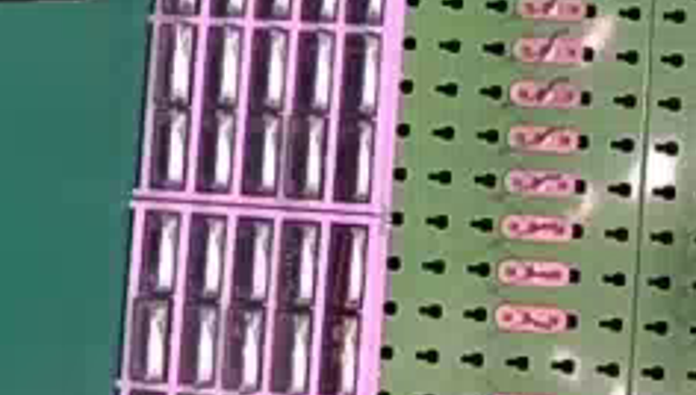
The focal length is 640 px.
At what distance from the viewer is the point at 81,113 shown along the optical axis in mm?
516

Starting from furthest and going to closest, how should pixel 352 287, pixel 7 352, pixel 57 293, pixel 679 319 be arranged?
pixel 679 319
pixel 352 287
pixel 57 293
pixel 7 352

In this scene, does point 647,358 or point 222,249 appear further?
point 647,358

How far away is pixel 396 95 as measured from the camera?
2.261ft

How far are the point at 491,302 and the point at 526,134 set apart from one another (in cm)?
19.1

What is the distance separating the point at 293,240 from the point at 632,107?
1.350 ft

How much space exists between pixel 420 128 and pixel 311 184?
19.9cm

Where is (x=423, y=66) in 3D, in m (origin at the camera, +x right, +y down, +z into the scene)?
(0.086, -0.147, 0.722)

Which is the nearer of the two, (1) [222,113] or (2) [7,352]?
(2) [7,352]

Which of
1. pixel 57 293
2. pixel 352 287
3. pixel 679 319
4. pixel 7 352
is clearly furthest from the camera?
pixel 679 319

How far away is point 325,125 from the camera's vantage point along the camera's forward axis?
22.61 inches

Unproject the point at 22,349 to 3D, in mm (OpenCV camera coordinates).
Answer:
(-231, 109, 469)

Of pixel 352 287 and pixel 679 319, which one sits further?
pixel 679 319

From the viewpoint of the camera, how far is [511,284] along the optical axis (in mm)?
686

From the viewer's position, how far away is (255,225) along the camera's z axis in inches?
22.61

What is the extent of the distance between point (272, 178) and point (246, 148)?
0.121ft

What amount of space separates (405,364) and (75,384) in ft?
1.084

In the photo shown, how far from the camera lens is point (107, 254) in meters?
0.561

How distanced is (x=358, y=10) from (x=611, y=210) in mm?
349

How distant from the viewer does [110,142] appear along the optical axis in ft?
1.824

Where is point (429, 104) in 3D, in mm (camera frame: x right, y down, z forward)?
(92, -104, 717)

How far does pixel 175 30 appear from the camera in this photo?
0.593m

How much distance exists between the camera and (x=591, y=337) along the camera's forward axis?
66.9cm
